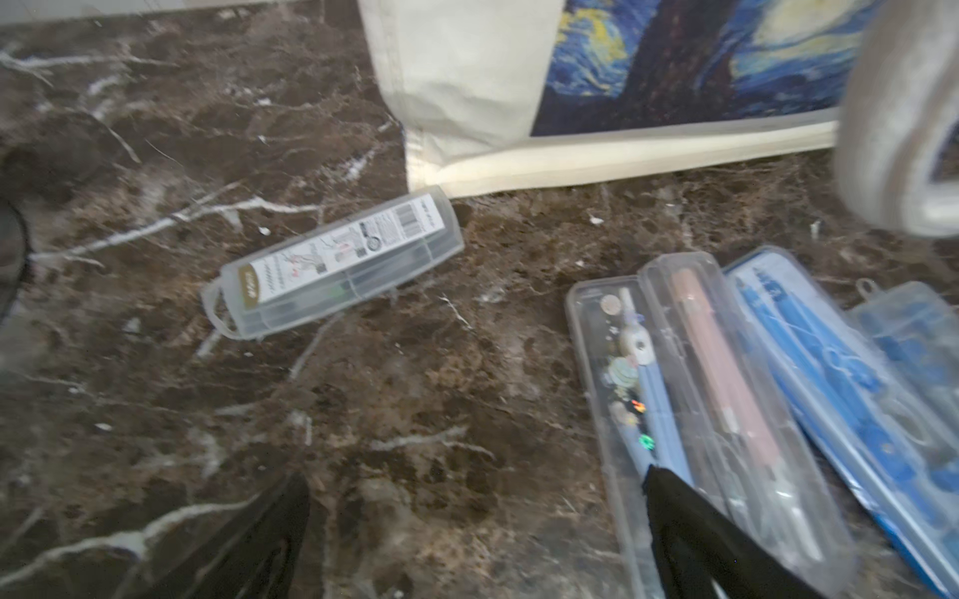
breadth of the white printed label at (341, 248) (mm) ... 23
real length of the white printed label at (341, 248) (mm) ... 110
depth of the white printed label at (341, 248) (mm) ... 182
